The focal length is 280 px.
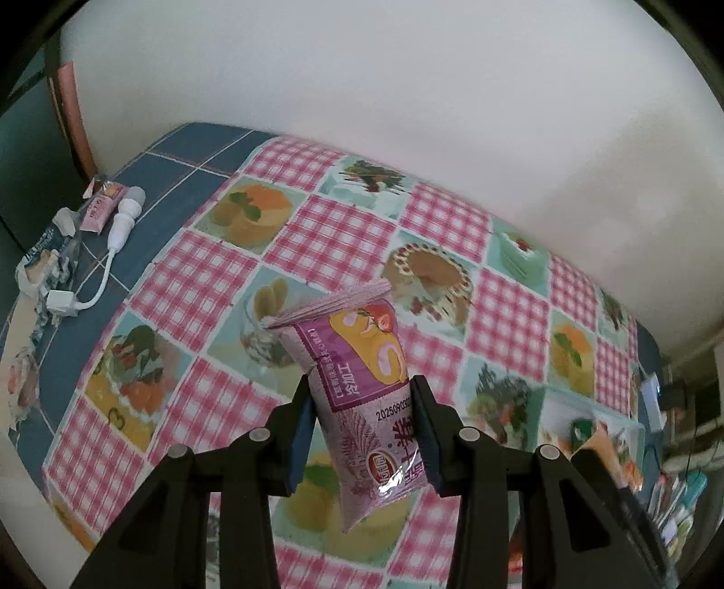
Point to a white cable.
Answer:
(120, 227)

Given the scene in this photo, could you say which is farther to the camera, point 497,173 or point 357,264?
point 497,173

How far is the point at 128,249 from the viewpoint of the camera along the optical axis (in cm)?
26.4

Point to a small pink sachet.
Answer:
(102,206)

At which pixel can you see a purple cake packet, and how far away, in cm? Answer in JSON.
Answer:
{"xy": [362, 390], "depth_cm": 9.4}

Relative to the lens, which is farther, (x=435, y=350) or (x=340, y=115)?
(x=340, y=115)

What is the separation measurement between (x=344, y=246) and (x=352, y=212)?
0.052m

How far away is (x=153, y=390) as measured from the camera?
0.669ft

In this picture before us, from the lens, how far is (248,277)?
277 mm

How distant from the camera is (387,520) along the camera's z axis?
0.191 meters

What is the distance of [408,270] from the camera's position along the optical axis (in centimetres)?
31.5

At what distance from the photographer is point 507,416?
253 millimetres

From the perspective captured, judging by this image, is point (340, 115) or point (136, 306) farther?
point (340, 115)

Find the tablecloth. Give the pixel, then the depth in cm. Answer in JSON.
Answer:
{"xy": [217, 290], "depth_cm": 26.4}

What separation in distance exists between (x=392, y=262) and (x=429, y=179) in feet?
0.598

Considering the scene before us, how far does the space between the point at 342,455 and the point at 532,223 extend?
0.442 meters

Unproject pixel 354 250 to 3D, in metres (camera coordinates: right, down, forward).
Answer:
(-0.007, -0.069, 0.315)

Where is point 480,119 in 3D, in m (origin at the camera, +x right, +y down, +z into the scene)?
(0.163, -0.261, 0.288)

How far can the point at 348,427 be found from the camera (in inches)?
3.62

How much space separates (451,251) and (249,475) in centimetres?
33.1

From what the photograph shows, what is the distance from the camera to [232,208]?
0.318 metres
